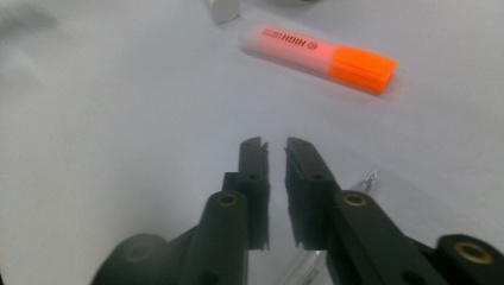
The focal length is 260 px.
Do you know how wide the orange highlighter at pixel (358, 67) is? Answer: roughly 2.3 centimeters
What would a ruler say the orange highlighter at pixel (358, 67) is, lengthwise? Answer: 11.9 centimeters.
